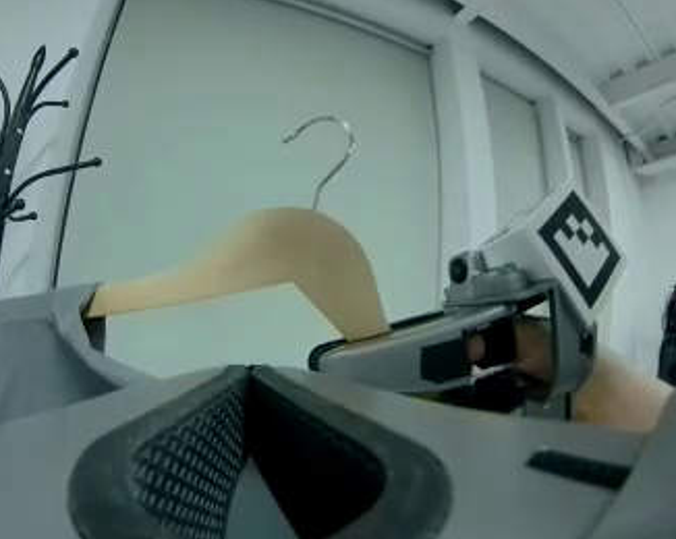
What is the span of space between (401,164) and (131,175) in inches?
45.98

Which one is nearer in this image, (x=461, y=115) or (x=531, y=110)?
(x=461, y=115)

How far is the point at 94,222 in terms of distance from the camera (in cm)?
82.6

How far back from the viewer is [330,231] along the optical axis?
0.171 m

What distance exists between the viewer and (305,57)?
3.991ft

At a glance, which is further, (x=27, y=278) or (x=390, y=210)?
(x=390, y=210)

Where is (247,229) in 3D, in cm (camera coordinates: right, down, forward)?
(-4.7, -2.1, 16.1)

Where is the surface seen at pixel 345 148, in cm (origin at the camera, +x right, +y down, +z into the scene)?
(4.6, -51.6, 130.0)

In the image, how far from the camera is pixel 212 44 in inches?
39.83

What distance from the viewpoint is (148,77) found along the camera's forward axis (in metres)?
0.893

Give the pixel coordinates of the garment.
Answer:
[27, 349]

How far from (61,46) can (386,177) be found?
4.565ft

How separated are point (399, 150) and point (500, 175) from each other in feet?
2.450

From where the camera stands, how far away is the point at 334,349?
176 millimetres

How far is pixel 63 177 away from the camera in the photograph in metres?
0.721

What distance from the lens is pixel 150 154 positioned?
912 millimetres

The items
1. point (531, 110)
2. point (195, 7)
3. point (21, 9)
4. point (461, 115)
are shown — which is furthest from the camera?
point (531, 110)

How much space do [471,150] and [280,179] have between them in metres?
0.947
